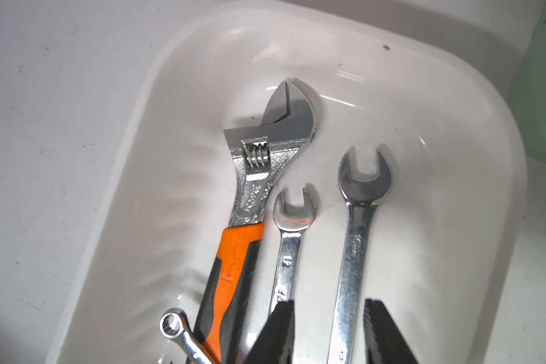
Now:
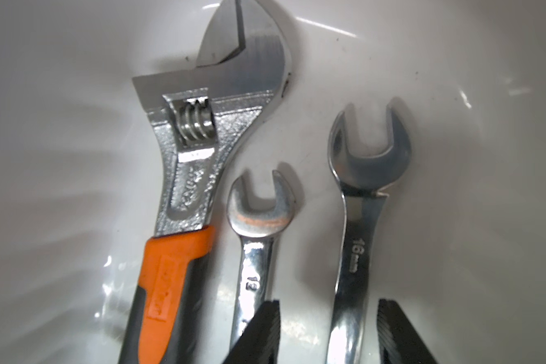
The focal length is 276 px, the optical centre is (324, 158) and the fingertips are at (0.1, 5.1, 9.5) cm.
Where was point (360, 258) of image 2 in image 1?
[357, 247]
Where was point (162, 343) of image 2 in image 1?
[229, 296]
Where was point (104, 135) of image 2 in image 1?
[203, 163]
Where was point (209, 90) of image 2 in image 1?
[268, 138]
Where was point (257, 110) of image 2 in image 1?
[295, 150]
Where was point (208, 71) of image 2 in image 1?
[268, 127]
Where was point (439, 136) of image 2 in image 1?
[409, 167]
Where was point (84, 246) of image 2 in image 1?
[182, 232]
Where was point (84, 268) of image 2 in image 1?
[181, 247]
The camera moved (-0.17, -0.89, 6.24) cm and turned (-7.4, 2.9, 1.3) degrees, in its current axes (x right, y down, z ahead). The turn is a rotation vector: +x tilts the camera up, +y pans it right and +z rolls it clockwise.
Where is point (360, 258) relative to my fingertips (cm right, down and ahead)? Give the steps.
In image 1: (357, 247)
Lens distortion: small
With the camera's turn undone = (357, 247) rotated by (7.4, -2.9, -1.3) degrees = (344, 208)
Shift in y = 208 − 258 = -50 px
Pixels from centre = 208 − 158 = 50 px
Depth = (focal length × move down − pixels from centre × move ahead) / shift = (276 × (-0.89) − 50 × 6.24) / (-50) = (-245.64 − 312) / (-50) = -557.64 / (-50) = 11.2 cm
Right of the camera ≈ 1.4 cm
Down from the camera ≈ 3.8 cm
From the fingertips = (right, down, depth) − fingertips = (1.4, 3.8, 11.2) − (0.1, 5.1, 9.5) = (1.3, -1.3, 1.7) cm
Between the fingers? no
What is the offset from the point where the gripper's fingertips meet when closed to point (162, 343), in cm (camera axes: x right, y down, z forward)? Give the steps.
In image 1: (229, 296)
Lens distortion: small
With the camera's turn undone = (229, 296) rotated by (7.4, -2.9, -1.3) degrees = (221, 258)
Shift in y = 258 − 343 = -85 px
Pixels from centre = 258 − 158 = 100 px
Depth = (focal length × move down − pixels from centre × move ahead) / shift = (276 × (-0.89) − 100 × 6.24) / (-85) = (-245.64 − 624) / (-85) = -869.64 / (-85) = 10.2 cm
Right of the camera ≈ -6.0 cm
Down from the camera ≈ 6.4 cm
From the fingertips = (right, down, depth) − fingertips = (-6.0, 6.4, 10.2) − (0.1, 5.1, 9.5) = (-6.1, 1.3, 0.7) cm
Between the fingers? no
